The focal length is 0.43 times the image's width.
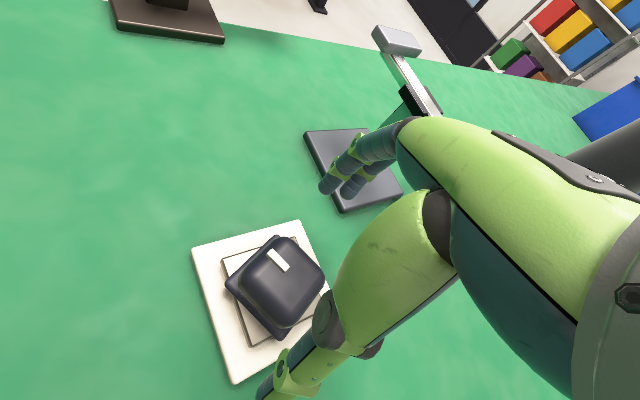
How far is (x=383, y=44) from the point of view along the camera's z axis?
0.876ft

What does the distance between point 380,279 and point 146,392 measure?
0.187 meters

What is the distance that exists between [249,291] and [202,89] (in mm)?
229

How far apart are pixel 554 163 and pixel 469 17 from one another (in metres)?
3.864

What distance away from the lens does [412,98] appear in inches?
10.43

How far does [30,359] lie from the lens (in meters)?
0.164

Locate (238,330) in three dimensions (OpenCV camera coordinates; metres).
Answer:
(-0.061, 0.097, 0.214)

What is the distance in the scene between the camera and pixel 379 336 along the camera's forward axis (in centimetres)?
9.6

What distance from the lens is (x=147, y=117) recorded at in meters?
0.267

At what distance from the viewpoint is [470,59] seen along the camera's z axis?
311.5 cm

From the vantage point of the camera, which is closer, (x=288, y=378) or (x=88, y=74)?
(x=288, y=378)

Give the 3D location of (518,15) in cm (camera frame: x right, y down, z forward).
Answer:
(311.9, -289.9, 452.6)

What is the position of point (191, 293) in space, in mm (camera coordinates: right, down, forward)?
(-97, 71, 218)

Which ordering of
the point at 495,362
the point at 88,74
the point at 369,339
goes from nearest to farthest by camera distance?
the point at 369,339 → the point at 88,74 → the point at 495,362

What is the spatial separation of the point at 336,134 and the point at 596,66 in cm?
290.2

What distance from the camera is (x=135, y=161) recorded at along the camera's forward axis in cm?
24.3

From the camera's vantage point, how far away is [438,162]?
0.085 m

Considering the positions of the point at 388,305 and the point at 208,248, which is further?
the point at 208,248

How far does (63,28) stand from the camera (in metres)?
0.268

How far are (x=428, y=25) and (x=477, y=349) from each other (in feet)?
12.963

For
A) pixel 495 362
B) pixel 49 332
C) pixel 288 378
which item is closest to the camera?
pixel 288 378

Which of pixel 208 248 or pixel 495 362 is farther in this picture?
pixel 495 362

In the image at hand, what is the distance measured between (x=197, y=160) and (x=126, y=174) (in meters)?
0.058
